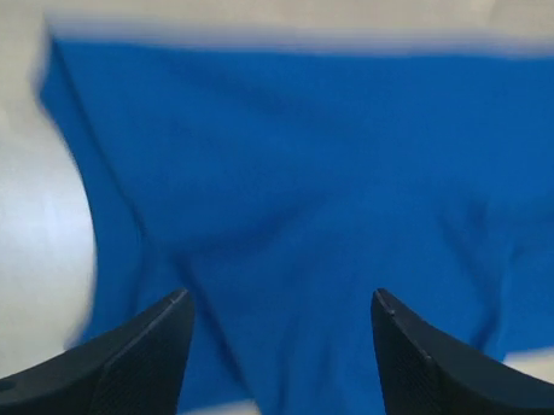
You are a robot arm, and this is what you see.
Question: camera to pixel (359,171) distance pls
[A] 18.4 cm
[B] 27.4 cm
Answer: [B] 27.4 cm

Question: What's the camera's distance to pixel (483,309)?
[A] 7.9 cm
[B] 15.1 cm
[C] 29.0 cm
Answer: [C] 29.0 cm

Question: Q: distance between pixel (371,234) and pixel (461,322)?
[A] 8.3 cm
[B] 4.1 cm
Answer: [A] 8.3 cm

Question: Tell me how far into the scene pixel (115,279) sits, measured from the camera.
[A] 16.0 cm
[B] 24.7 cm
Answer: [B] 24.7 cm

